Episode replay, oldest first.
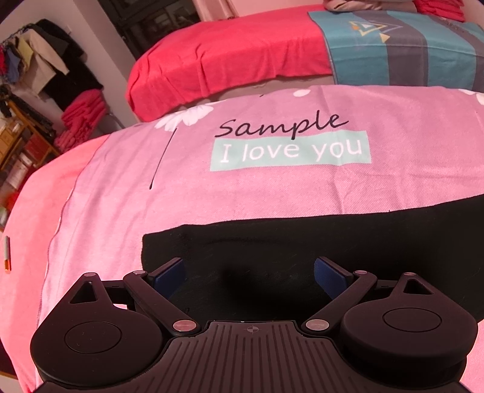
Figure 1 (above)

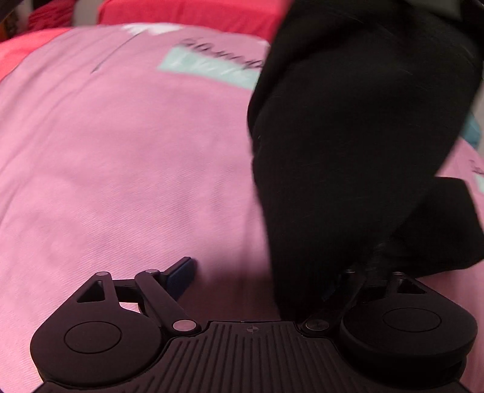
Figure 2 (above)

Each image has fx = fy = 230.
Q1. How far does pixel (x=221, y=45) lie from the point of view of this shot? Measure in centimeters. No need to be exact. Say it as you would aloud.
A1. twenty-six centimetres

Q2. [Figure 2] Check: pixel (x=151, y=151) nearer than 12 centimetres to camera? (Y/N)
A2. N

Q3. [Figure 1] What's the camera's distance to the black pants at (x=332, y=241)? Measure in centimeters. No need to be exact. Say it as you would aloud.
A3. nineteen centimetres

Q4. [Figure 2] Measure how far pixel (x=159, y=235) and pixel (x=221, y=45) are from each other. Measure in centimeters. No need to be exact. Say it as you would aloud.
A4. twenty-seven centimetres

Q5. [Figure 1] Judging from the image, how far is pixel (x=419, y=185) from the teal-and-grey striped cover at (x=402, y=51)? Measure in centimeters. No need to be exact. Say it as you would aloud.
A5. sixty-three centimetres

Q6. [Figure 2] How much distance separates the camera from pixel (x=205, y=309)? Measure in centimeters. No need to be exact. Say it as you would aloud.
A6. fourteen centimetres

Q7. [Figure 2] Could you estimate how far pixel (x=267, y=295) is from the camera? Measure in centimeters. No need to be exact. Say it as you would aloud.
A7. fifteen centimetres

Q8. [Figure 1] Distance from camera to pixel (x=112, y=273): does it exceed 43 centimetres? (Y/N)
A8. N

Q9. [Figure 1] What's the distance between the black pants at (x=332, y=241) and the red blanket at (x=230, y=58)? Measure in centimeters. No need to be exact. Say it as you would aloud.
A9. sixty-nine centimetres

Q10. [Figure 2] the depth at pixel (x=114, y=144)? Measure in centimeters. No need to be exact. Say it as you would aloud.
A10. seventeen centimetres

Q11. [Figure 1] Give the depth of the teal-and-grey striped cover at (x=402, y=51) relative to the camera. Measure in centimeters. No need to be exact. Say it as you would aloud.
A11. forty-seven centimetres

